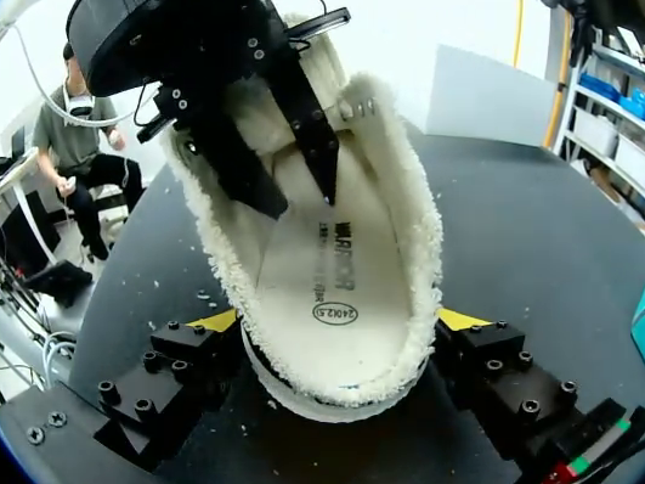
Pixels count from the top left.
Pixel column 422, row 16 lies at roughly 38.5 inches from the camera.
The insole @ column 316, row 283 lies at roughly 4.5 inches from the camera.
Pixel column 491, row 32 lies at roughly 38.2 inches from the camera.
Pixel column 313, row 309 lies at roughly 4.0 inches from the camera.
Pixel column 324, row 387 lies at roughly 2.9 inches from the camera.
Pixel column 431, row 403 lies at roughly 3.5 inches from the camera.
